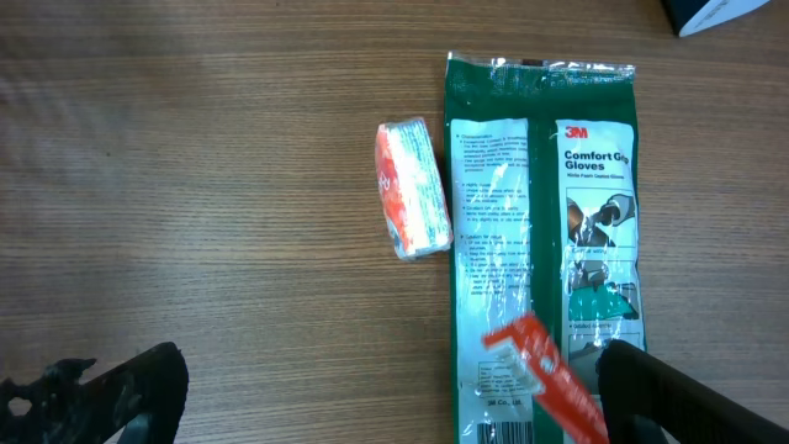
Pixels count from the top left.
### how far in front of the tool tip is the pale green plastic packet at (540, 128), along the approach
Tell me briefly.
About 196 mm, forward only.

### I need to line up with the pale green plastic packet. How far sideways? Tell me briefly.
For the pale green plastic packet: 97 mm right.

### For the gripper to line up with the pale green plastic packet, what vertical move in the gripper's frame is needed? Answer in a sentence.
That's 11 mm up, gripper frame.

